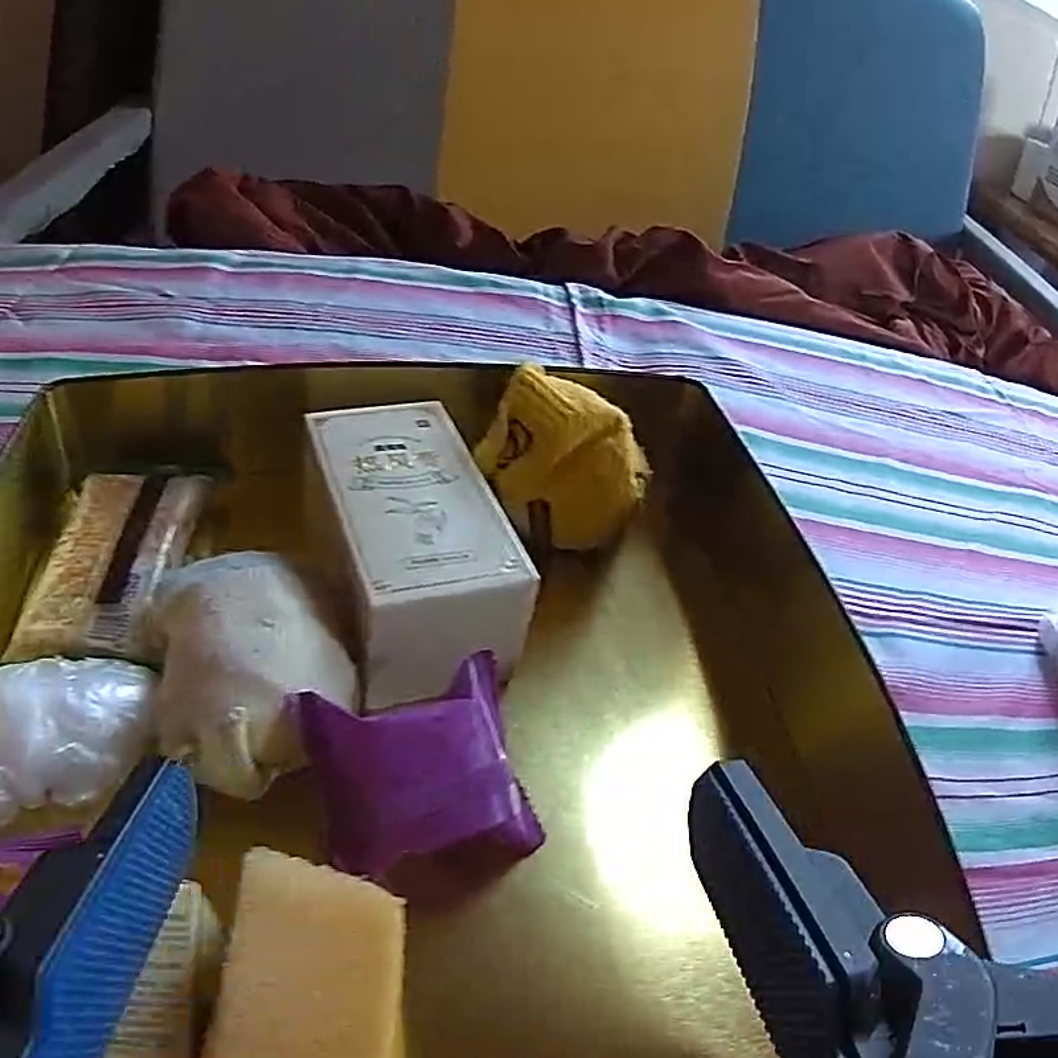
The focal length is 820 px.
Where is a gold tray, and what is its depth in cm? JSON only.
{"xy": [587, 1034], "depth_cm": 18.5}
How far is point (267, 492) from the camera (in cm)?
33.2
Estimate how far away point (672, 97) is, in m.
0.864
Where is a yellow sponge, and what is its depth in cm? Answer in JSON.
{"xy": [300, 1046], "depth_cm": 12.5}
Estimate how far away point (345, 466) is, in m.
0.264
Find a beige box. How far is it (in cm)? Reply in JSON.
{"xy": [441, 574], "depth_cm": 23.3}
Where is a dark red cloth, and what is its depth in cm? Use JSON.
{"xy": [889, 288], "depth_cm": 62.5}
